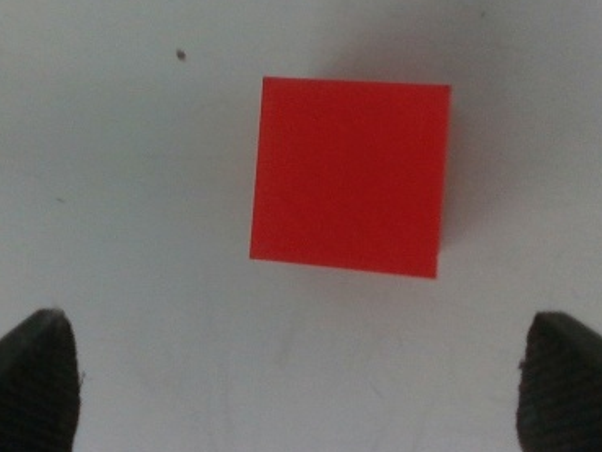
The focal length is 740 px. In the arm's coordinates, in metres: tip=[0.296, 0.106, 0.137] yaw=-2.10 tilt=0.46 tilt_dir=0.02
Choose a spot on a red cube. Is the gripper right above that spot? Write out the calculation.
Red cube: at (351, 132)
Going straight down, the gripper lands at: (377, 274)
Offset right in the image ~ -0.003 m
Offset up in the image ~ 0.043 m
Image right, in the arm's axes = (cos(yaw), sin(yaw)) = (cos(-2.10), sin(-2.10)) = (-0.505, -0.863)
Image up, in the arm's axes = (-sin(yaw), cos(yaw)) = (0.863, -0.505)
Move = offset right * image right + offset up * image up = -0.003 * (-0.505, -0.863) + 0.043 * (0.863, -0.505) = (0.039, -0.019) m
Target = tip + move = (0.296, 0.106) + (0.039, -0.019) = (0.335, 0.087) m
Length of the move = sqrt(0.039**2 + (-0.019)**2) = 0.043 m
Lined up (within 0.02 m)? 0.043 >= 0.02, so no
